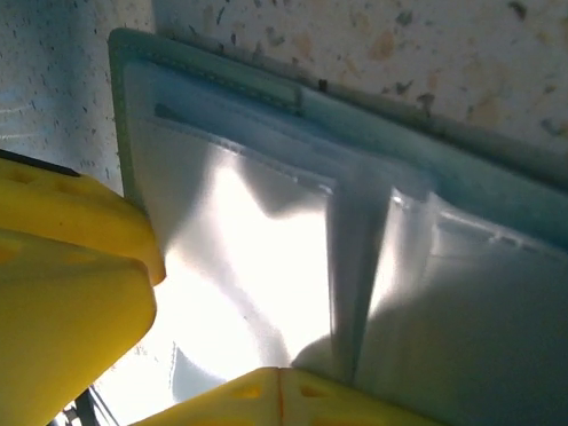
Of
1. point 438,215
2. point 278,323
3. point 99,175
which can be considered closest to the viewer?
point 438,215

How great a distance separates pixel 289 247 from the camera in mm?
81

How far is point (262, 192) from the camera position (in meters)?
0.08

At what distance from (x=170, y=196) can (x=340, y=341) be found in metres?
0.06

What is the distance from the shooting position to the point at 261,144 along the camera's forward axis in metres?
0.08

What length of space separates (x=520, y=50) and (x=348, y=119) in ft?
0.08

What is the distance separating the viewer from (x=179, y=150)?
0.10 m

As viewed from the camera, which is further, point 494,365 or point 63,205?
point 63,205

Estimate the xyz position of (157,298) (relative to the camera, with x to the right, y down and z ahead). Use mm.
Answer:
(-39, 26, 137)

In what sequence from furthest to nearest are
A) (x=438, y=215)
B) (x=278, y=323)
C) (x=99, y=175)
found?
(x=99, y=175), (x=278, y=323), (x=438, y=215)

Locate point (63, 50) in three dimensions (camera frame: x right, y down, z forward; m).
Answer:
(-0.072, -0.053, 0.146)

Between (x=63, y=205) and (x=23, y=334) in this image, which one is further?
(x=63, y=205)

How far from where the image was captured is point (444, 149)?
0.06 metres

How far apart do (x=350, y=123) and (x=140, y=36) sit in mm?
65

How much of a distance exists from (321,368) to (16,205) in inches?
3.18

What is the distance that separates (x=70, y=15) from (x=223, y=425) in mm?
125

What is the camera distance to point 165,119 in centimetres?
10.0

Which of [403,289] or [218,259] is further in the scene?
[218,259]

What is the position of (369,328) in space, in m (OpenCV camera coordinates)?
(0.014, 0.019, 0.072)

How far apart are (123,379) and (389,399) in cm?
18.3

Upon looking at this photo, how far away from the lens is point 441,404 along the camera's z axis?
0.07m

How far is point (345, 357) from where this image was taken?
3.09 inches

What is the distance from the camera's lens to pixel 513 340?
0.06 m
